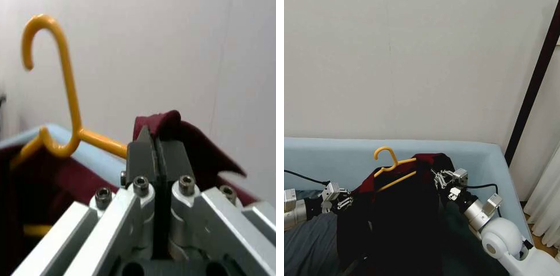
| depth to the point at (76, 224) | 72 millimeters |
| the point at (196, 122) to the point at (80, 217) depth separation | 573 millimeters |
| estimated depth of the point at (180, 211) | 90 millimeters |
